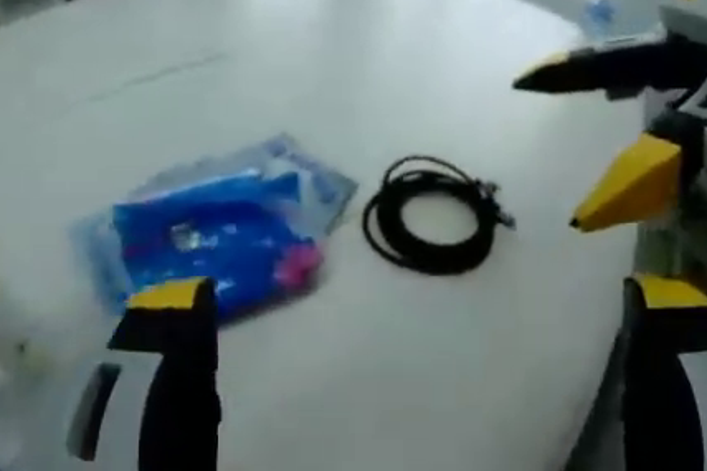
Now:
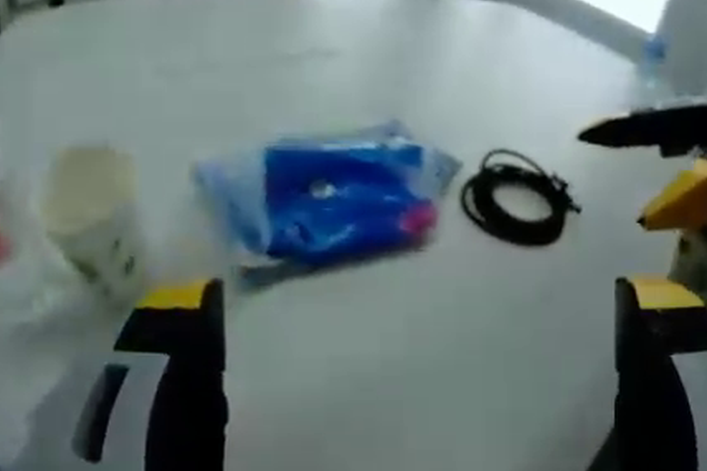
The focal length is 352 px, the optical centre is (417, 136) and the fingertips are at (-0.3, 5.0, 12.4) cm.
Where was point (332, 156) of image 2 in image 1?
[193, 201]
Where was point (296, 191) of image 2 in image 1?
[161, 244]
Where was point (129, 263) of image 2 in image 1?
[22, 343]
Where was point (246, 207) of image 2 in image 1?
[117, 269]
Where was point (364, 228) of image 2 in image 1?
[236, 282]
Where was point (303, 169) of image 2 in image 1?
[162, 220]
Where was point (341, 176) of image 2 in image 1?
[208, 221]
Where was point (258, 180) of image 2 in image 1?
[120, 239]
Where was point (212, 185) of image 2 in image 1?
[87, 247]
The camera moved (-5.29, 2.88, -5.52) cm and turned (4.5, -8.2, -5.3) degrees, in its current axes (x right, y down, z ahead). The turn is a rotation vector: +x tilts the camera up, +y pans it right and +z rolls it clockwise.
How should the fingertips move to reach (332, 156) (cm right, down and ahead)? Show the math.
Same point in image 1: (193, 201)
Lens distortion: too large to triangulate
Depth ≈ 24.9 cm
Right of the camera = (x − centre x) × depth ÷ focal length = (332 − 417) × 24.9 ÷ 352 = -6.0 cm
Down from the camera = (y − centre y) × depth ÷ focal length = (156 − 136) × 24.9 ÷ 352 = 1.4 cm
From the fingertips = (right, down, depth) − fingertips = (-6.0, 1.4, 24.9) − (-0.3, 5.0, 12.4) = (-5.7, -3.6, 12.5) cm
Between the fingers? no
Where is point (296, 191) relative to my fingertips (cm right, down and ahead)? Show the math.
Same point in image 1: (161, 244)
Lens distortion: too large to triangulate
Depth ≈ 23.2 cm
Right of the camera ≈ -8.3 cm
Down from the camera ≈ 3.9 cm
From the fingertips = (right, down, depth) − fingertips = (-8.3, 3.9, 23.2) − (-0.3, 5.0, 12.4) = (-8.0, -1.1, 10.8) cm
Between the fingers? no
